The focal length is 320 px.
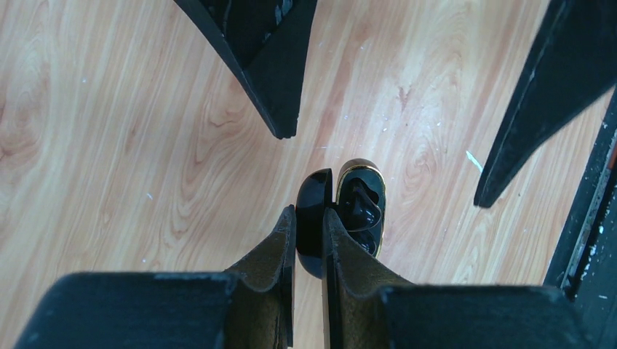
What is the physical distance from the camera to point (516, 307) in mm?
33

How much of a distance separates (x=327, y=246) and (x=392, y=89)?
0.783 ft

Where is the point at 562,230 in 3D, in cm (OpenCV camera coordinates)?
(25.9, 5.6, 32.5)

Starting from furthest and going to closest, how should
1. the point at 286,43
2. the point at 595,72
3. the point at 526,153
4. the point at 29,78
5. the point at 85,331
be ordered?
the point at 29,78
the point at 286,43
the point at 526,153
the point at 595,72
the point at 85,331

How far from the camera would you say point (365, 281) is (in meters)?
0.07

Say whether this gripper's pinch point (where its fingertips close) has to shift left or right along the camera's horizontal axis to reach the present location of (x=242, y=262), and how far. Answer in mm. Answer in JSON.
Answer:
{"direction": "left", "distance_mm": 18}

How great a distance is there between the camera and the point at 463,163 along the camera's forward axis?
1.036ft

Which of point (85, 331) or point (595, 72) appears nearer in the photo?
point (85, 331)

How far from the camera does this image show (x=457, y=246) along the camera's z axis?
1.049ft

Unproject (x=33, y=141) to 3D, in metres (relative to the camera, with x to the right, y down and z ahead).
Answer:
(-0.270, -0.035, 0.300)

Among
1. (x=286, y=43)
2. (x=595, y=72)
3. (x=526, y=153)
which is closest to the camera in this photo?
(x=595, y=72)

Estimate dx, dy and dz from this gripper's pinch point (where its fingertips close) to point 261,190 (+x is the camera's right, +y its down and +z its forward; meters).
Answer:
(-0.050, -0.004, 0.160)

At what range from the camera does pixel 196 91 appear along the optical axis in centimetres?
30.3

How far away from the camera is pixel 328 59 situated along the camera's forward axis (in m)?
0.31

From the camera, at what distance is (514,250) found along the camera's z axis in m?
0.32

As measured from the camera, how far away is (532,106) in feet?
0.24

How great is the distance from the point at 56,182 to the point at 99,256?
83 mm

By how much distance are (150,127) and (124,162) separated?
4.3cm

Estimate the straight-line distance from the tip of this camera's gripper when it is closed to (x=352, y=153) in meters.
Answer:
0.17

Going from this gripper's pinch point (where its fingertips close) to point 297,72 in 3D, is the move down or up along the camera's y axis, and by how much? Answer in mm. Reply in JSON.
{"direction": "up", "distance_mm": 67}

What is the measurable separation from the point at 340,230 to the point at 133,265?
0.28m

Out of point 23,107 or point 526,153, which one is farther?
point 23,107

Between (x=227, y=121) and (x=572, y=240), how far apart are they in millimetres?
375

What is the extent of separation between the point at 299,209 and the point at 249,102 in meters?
0.20

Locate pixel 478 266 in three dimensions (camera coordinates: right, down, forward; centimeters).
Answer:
(16.9, 9.1, 32.2)

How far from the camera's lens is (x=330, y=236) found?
0.359 ft
